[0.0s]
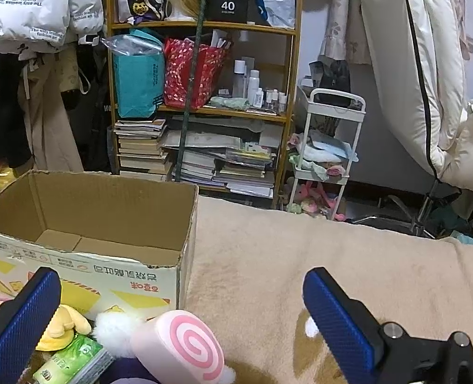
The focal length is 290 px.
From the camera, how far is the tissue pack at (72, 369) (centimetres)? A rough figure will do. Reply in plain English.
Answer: Looks like 19 cm.
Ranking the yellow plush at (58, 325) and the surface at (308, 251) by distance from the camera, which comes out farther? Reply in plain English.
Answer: Farther: the surface at (308, 251)
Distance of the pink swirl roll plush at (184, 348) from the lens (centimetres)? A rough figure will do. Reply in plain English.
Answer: It's roughly 21 cm from the lens.
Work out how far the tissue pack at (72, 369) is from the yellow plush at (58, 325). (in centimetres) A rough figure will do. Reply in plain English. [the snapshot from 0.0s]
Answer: Close to 4 cm.
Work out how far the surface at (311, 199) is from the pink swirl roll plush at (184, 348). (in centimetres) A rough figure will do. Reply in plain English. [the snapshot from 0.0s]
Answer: The distance is about 104 cm.
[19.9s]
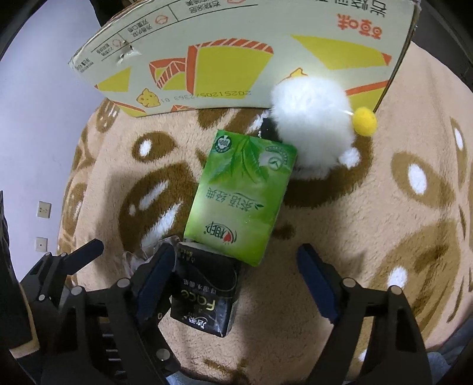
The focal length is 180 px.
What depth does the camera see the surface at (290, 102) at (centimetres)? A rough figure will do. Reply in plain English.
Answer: It's 9 cm away.
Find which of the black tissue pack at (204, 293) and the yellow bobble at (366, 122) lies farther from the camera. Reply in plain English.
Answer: The black tissue pack is the more distant one.
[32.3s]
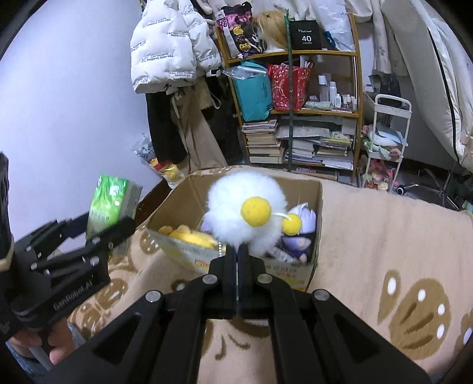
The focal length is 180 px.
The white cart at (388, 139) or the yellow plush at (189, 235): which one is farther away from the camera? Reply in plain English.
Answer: Farther: the white cart
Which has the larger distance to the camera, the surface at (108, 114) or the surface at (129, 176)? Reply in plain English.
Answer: The surface at (129, 176) is further away.
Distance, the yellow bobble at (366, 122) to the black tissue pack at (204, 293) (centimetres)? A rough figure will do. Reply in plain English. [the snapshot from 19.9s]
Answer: I get 13 cm.
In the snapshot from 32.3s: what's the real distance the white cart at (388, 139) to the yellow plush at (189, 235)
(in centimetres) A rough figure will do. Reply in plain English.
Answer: About 91 cm, straight-line.
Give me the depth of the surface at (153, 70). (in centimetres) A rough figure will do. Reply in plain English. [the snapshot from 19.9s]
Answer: Its depth is about 10 cm.
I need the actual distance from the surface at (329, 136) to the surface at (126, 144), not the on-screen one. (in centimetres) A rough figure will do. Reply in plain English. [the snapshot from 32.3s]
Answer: Close to 121 cm.
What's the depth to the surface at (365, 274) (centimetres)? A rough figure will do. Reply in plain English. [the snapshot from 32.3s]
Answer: 22 cm or so.
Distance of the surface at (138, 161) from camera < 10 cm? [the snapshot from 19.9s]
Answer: No
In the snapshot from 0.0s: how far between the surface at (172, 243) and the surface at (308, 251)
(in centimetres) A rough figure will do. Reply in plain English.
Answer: roughly 21 cm
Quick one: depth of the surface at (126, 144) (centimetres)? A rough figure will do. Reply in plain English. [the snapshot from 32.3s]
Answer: The surface at (126, 144) sits about 98 cm away.
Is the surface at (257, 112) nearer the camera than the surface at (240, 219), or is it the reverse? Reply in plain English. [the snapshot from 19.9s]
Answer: The surface at (240, 219).
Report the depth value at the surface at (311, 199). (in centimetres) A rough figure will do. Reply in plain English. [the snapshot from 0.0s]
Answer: The surface at (311, 199) sits about 118 cm away.
